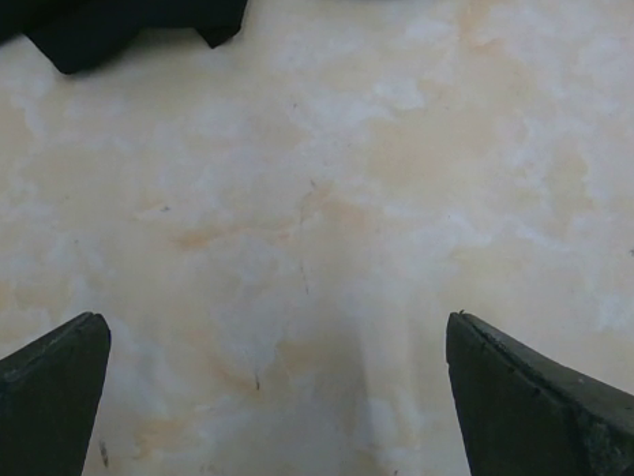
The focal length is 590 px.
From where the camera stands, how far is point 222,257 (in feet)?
0.709

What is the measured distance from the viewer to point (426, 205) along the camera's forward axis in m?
0.222

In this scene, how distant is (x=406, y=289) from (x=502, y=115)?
0.270 ft

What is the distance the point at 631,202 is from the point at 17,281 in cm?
22.8

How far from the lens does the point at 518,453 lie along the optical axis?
0.106 m

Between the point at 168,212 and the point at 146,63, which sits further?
the point at 146,63

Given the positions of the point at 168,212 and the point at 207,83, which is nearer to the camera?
the point at 168,212

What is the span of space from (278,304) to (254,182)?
51 mm

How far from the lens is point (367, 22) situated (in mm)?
259

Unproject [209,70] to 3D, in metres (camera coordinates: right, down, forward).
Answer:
(-0.047, -0.072, 0.252)

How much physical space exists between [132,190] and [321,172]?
0.244 feet

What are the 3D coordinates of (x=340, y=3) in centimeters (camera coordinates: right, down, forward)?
(1.0, -10.4, 26.4)

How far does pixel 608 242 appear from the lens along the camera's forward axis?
21.3 cm

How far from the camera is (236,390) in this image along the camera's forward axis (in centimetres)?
19.6

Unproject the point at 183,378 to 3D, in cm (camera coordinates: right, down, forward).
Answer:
(-4.6, 4.8, 19.8)

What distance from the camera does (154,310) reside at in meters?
0.208

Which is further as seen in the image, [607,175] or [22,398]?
[607,175]

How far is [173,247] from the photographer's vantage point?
0.716ft

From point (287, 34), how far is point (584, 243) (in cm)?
14.7

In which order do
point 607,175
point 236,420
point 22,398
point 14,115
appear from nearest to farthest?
point 22,398, point 236,420, point 607,175, point 14,115

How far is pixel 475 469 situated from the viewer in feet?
0.423

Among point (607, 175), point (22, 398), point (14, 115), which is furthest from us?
point (14, 115)

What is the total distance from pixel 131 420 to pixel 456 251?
0.127 metres
